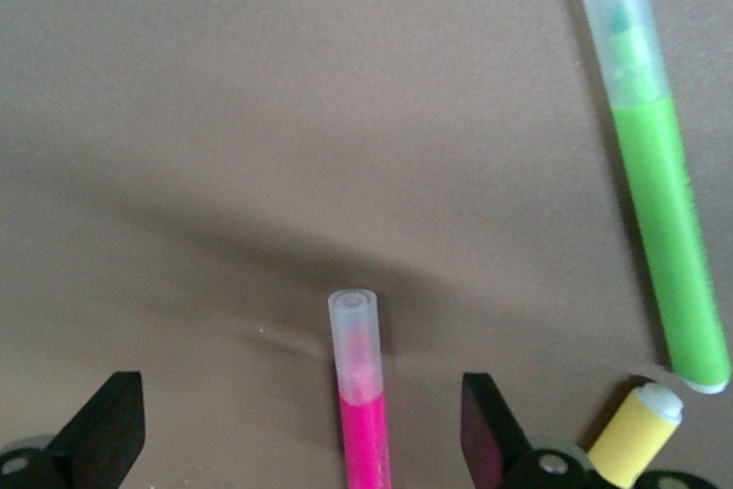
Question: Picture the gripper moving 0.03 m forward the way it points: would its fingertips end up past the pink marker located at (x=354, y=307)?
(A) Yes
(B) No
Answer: A

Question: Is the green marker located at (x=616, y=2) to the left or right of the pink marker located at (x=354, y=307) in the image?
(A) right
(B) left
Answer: A

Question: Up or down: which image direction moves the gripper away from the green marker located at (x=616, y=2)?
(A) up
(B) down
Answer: B

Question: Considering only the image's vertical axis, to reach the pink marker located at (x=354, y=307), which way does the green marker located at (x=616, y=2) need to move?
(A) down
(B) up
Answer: A

